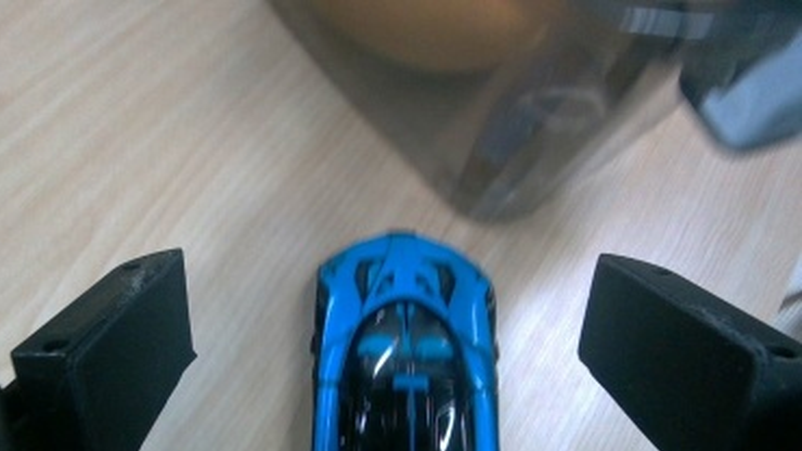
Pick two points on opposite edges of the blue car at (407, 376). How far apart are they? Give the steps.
Actual span ≈ 6.2 cm
Edges: (315, 376), (495, 376)
Apparent span = 495 - 315 = 180 px
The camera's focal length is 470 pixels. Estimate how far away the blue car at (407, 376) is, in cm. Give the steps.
Distance from the camera = focal length × actual span / apparent span = 470 × 6.2 / 180 = 16.2 cm
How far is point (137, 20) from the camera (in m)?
0.254
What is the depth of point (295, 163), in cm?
22.2
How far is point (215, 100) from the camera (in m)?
0.235
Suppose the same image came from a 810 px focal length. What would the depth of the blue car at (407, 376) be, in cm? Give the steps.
Distance from the camera = focal length × actual span / apparent span = 810 × 6.2 / 180 = 27.9 cm
